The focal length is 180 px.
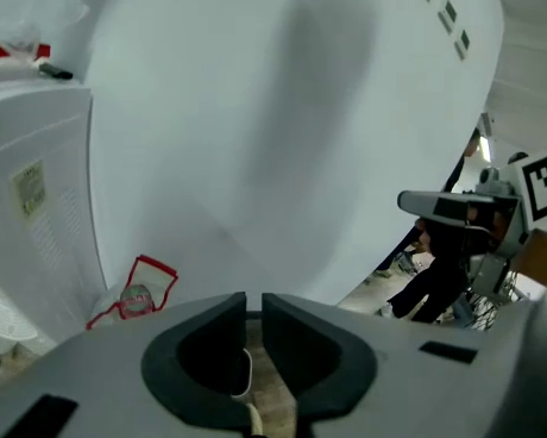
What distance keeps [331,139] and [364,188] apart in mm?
217

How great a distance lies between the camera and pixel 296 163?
40.6 cm

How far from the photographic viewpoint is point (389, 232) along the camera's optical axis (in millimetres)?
754

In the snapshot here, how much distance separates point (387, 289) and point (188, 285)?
83.16 inches

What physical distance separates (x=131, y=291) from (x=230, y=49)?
485mm

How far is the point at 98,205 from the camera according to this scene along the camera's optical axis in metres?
0.31

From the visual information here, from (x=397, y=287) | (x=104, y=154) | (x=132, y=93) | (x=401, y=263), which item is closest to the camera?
(x=132, y=93)

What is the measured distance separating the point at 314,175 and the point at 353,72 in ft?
0.84

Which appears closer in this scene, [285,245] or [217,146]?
[217,146]

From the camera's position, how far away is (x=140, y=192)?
334 millimetres

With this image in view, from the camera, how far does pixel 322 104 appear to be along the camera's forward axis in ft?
1.09

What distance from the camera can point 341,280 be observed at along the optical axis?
0.91 m

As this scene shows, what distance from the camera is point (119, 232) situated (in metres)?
0.38

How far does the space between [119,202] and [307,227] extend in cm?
51.7

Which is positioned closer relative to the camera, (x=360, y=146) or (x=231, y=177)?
(x=231, y=177)

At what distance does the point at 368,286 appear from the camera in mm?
1718

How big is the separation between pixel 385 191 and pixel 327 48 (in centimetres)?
47.3

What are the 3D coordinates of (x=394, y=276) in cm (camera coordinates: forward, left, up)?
(220.7, -165.2, -80.1)

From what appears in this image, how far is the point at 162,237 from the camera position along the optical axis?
16.78 inches

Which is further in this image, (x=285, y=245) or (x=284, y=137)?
(x=285, y=245)

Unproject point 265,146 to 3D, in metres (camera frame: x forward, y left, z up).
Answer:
(0.360, 0.015, 0.152)

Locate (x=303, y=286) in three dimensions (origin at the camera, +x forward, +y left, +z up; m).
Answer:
(0.813, -0.142, -0.312)

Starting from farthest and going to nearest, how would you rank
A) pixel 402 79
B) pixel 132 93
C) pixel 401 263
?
pixel 401 263, pixel 402 79, pixel 132 93
